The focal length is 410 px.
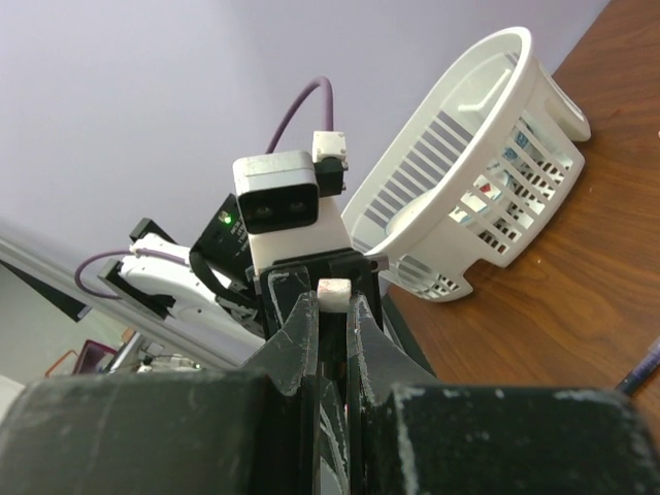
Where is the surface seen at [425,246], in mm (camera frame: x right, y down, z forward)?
(107, -9, 499)

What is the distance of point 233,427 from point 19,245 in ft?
2.85

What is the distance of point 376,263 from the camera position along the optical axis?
0.23 metres

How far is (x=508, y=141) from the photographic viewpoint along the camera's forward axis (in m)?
0.45

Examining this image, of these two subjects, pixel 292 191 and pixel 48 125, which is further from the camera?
pixel 48 125

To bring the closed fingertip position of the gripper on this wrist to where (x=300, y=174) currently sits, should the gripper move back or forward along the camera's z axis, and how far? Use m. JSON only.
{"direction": "forward", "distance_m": 0.053}

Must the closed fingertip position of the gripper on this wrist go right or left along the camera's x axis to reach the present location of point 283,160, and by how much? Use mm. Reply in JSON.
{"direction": "left", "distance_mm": 26}

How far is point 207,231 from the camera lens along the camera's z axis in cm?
28.7

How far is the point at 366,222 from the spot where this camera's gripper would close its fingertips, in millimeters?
623

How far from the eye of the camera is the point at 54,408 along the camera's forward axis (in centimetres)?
3.2

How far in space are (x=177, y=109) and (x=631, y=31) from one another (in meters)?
0.72

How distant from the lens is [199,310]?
0.52 metres

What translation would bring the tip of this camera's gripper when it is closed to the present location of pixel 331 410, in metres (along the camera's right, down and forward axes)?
(-0.002, 0.057, 0.044)

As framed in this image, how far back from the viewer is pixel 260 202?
0.672 feet

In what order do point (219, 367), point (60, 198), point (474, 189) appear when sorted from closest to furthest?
point (474, 189)
point (60, 198)
point (219, 367)

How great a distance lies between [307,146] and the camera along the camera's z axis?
29.66 inches

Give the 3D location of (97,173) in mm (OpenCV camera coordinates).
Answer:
(-426, -142, 710)

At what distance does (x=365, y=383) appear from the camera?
0.07 meters

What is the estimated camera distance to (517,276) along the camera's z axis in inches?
19.92

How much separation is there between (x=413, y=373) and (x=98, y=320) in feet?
11.95

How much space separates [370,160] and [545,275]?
0.41 metres

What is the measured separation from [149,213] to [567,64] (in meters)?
0.79

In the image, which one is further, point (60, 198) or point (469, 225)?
point (60, 198)

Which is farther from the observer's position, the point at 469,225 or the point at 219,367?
the point at 219,367

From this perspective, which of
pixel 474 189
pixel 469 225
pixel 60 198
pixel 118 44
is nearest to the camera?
pixel 474 189

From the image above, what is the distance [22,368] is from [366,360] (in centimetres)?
380.0

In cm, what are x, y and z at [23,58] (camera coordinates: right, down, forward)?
(-50.5, -31.3, 64.2)
